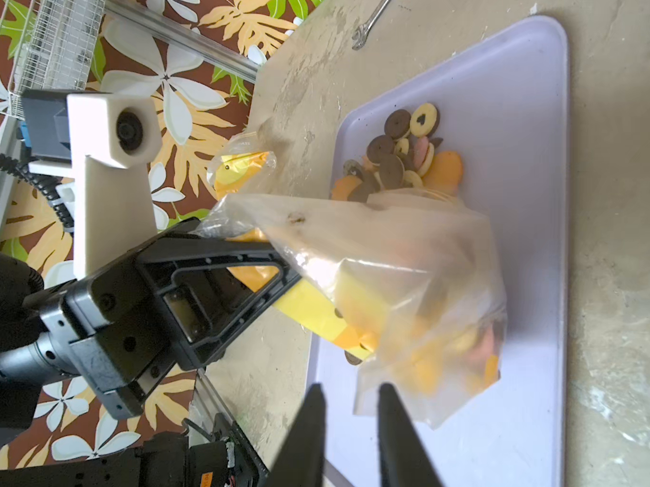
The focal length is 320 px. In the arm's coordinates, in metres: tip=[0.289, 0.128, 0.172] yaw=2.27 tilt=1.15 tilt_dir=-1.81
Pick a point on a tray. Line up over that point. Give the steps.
Tray: pixel (498, 89)
Going straight down, the gripper lands at: (569, 379)
Error right in the picture ≈ -0.007 m
Error up in the picture ≈ 0.195 m
Picture right, in the arm's axes = (cos(yaw), sin(yaw)) = (cos(2.27), sin(2.27)) = (-0.644, 0.765)
Picture up, in the arm's axes = (-sin(yaw), cos(yaw)) = (-0.765, -0.644)
Move = error right × picture right + error up × picture up = -0.007 × (-0.644, 0.765) + 0.195 × (-0.765, -0.644) = (-0.145, -0.131) m
New position = tip + move = (0.289, 0.128) + (-0.145, -0.131) = (0.144, -0.003) m
Length of the move = √((-0.145)² + (-0.131)²) = 0.195 m
Already lined up (within 0.02 m)? 0.195 ≥ 0.02, so no
